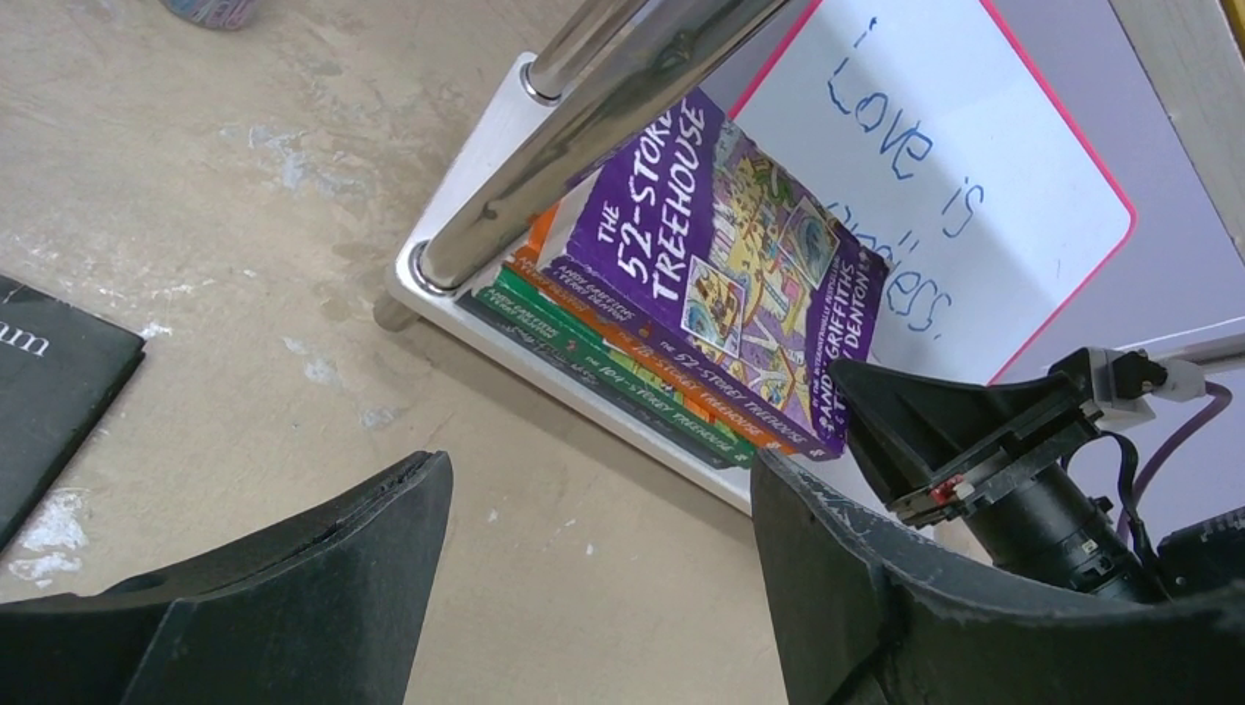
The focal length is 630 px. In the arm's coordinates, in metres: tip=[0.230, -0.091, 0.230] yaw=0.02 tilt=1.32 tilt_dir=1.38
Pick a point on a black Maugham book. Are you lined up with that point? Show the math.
Black Maugham book: pixel (71, 356)
Where the gripper would land if lowered vertically: (325, 551)
Gap right in the image ~ -0.116 m
Gap up in the image ~ 0.066 m
Image right, in the arm's axes = (cos(yaw), sin(yaw)) = (cos(0.02), sin(0.02)) = (1.000, 0.020)
Image up, in the arm's axes = (-sin(yaw), cos(yaw)) = (-0.020, 1.000)
Move = gap right * image right + gap up * image up = -0.116 * (1.000, 0.020) + 0.066 * (-0.020, 1.000) = (-0.117, 0.064) m
Goal = tip + move = (0.230, -0.091) + (-0.117, 0.064) = (0.113, -0.027) m
Distance to move = sqrt((-0.117)**2 + 0.064**2) = 0.133 m
Lined up (within 0.02 m)? 0.133 >= 0.02, so no
